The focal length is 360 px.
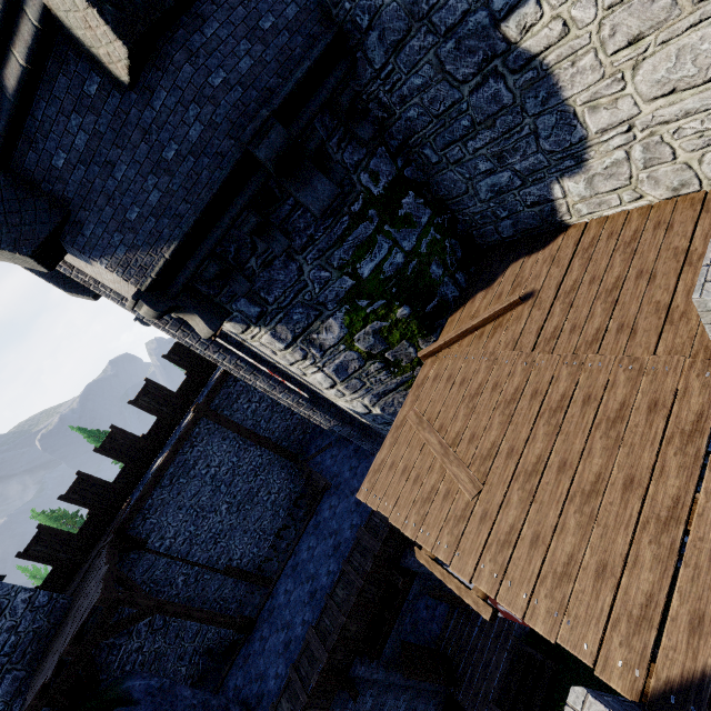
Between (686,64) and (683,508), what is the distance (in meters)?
4.38

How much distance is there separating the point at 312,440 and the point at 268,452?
2.00 m

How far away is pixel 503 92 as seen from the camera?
472 cm

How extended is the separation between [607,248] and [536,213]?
1.42 metres

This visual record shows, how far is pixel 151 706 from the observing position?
30.5 feet

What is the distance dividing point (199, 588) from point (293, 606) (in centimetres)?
551

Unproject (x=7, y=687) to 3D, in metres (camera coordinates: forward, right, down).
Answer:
(9.72, -9.52, 9.07)

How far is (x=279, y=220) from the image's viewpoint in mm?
5664

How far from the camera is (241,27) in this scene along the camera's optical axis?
436 centimetres

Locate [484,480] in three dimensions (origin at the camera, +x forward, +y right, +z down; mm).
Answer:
(4523, 1647, 1590)

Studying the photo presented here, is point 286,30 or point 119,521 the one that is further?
point 119,521

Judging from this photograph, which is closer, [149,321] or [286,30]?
[286,30]

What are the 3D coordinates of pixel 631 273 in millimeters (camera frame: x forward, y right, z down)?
(4641, 3604, -1066)

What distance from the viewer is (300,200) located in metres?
5.20

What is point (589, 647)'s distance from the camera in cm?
300

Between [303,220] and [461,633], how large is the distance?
13857mm

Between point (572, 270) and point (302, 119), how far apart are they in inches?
177

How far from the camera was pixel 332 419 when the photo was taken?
33.2ft

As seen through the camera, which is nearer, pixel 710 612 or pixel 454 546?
pixel 710 612

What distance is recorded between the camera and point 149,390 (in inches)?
551

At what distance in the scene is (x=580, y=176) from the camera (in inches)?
204

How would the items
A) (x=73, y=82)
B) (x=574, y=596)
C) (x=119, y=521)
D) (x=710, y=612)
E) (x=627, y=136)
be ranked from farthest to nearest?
1. (x=119, y=521)
2. (x=627, y=136)
3. (x=73, y=82)
4. (x=574, y=596)
5. (x=710, y=612)

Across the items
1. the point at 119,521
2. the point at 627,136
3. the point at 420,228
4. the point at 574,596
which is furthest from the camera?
the point at 119,521
